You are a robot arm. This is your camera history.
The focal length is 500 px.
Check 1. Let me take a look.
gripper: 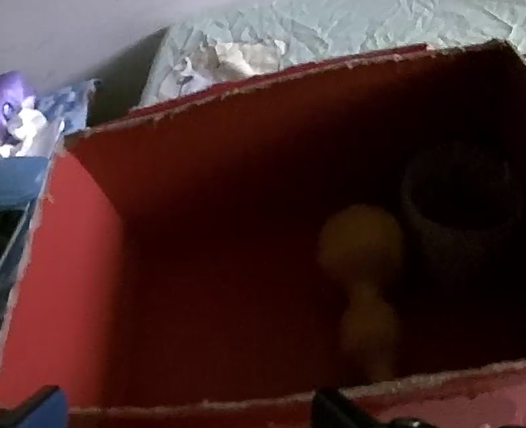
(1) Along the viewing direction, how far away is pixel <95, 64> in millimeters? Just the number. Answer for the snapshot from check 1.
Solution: 746
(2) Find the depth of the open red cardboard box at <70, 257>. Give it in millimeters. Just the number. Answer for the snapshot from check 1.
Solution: 298
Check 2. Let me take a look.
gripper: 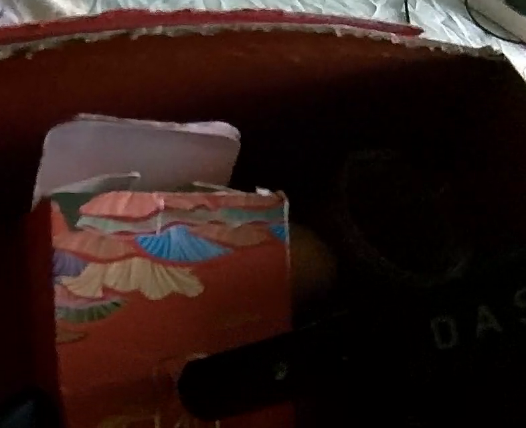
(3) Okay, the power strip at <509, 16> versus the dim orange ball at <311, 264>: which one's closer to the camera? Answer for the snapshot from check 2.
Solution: dim orange ball
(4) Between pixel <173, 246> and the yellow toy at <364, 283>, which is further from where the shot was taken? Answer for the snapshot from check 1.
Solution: pixel <173, 246>
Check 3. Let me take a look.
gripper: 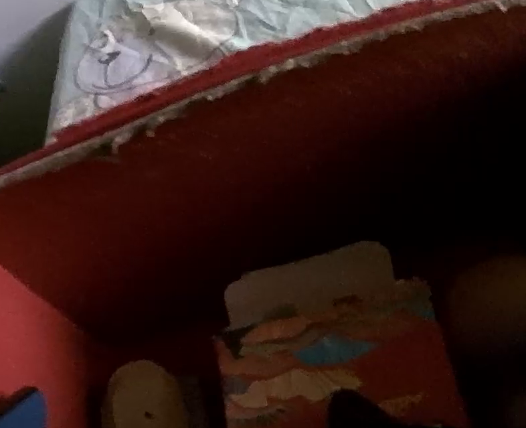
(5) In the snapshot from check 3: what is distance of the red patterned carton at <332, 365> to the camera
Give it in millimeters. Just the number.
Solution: 169
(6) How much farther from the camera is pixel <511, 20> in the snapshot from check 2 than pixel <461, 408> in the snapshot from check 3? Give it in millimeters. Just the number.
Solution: 393
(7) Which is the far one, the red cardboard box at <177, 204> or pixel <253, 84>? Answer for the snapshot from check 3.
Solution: red cardboard box at <177, 204>
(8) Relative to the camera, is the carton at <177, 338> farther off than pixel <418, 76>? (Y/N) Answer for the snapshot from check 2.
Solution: N
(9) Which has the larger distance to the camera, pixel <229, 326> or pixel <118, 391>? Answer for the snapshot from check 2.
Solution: pixel <229, 326>
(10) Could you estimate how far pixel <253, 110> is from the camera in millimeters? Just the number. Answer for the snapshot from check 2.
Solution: 208
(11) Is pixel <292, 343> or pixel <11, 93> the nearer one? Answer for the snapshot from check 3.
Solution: pixel <292, 343>
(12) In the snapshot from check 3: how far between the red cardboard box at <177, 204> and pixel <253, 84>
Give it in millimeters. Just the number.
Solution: 53
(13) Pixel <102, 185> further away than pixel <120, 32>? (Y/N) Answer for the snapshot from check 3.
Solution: N
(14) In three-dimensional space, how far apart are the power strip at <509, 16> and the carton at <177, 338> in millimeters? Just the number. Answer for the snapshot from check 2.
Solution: 594
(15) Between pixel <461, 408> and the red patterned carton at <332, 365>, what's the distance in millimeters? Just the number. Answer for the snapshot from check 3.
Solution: 49
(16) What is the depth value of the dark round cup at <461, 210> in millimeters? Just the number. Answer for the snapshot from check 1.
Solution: 294
